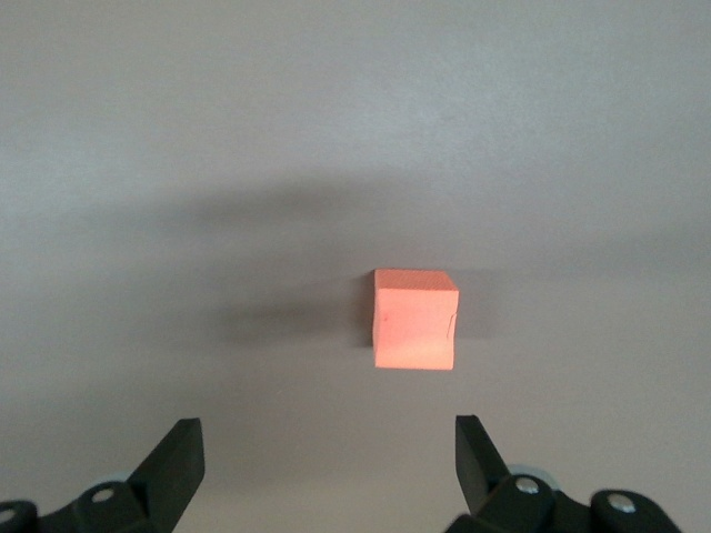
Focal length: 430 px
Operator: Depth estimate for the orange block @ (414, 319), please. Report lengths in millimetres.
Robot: Approximately 323 mm.
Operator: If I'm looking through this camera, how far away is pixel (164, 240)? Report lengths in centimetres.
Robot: Close to 37.1 cm.
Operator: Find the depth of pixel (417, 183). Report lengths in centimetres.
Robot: It's 35.5 cm away.
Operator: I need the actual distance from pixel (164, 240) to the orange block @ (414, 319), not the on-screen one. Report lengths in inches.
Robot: They're about 8.8 in apart.
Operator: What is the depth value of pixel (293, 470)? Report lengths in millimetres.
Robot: The camera is 429 mm from pixel (293, 470).
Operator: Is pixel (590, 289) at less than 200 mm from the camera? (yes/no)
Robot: no
